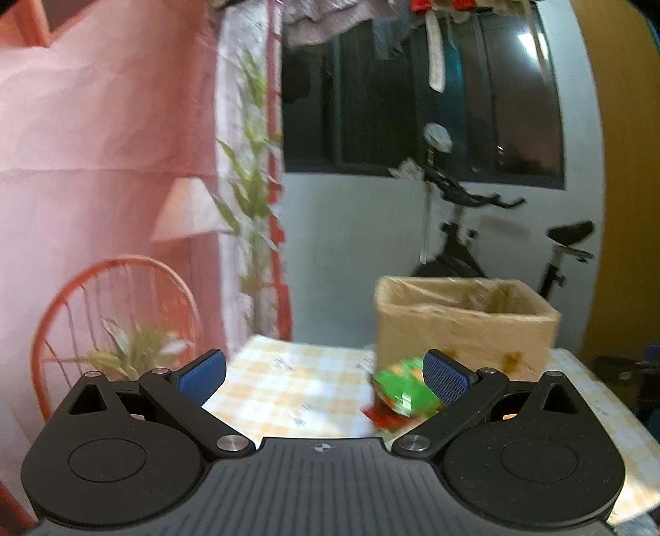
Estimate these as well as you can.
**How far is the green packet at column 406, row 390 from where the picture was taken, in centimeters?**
Looks like 36.7 cm.

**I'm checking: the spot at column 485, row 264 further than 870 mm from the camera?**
yes

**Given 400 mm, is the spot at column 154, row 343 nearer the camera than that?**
no

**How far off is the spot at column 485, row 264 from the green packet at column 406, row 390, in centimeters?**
Straight line: 151.8 cm.

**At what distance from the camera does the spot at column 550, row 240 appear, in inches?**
Somewhere near 49.3 in.

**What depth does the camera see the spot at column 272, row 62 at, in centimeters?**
About 83.8 cm from the camera.

